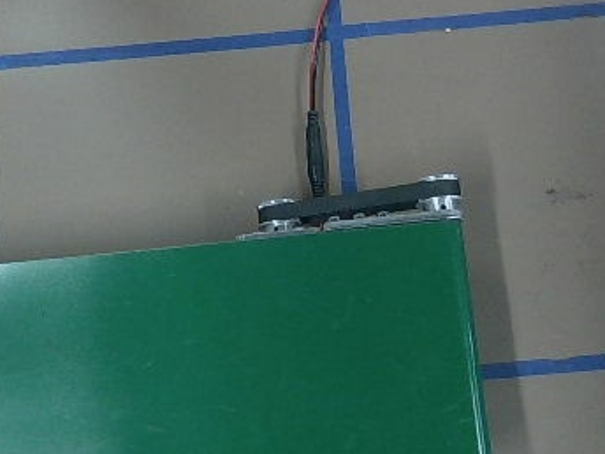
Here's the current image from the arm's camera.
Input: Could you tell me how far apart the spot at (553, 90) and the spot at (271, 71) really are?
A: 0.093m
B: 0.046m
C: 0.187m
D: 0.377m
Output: C: 0.187m
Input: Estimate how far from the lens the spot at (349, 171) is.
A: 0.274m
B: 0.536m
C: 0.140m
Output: B: 0.536m
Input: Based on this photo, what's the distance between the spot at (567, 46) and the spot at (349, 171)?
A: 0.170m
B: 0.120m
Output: A: 0.170m
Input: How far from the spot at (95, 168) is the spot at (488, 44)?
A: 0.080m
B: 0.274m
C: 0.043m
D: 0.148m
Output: B: 0.274m
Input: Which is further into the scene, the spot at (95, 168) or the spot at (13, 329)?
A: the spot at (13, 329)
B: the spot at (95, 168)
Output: B: the spot at (95, 168)
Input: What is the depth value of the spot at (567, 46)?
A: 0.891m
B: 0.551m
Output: B: 0.551m
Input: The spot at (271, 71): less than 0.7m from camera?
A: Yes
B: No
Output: A: Yes
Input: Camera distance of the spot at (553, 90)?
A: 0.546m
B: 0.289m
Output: A: 0.546m
